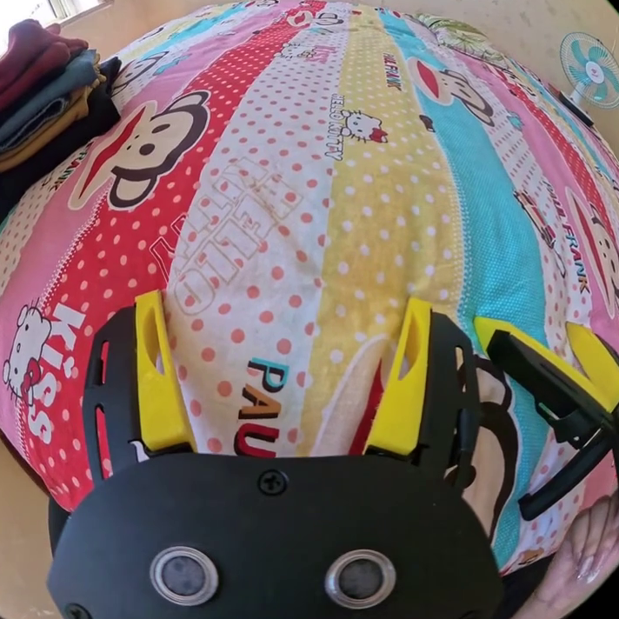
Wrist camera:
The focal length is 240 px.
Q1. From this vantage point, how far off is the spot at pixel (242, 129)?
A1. 187 mm

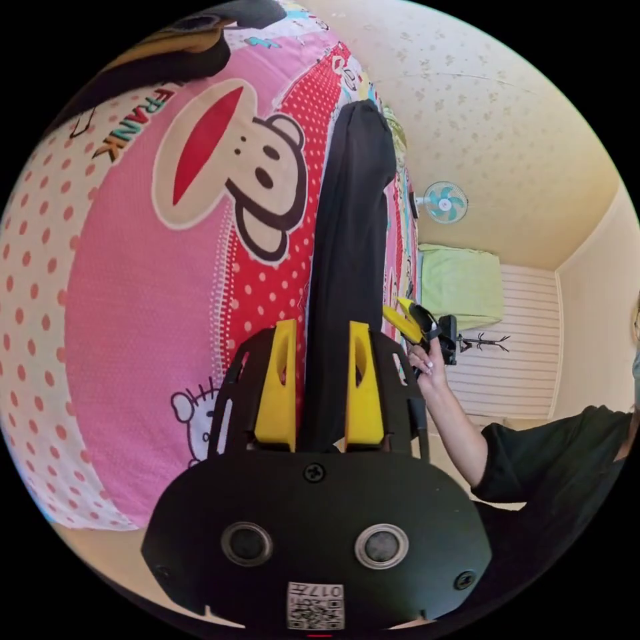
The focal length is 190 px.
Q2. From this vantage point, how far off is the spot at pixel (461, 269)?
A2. 1700 mm

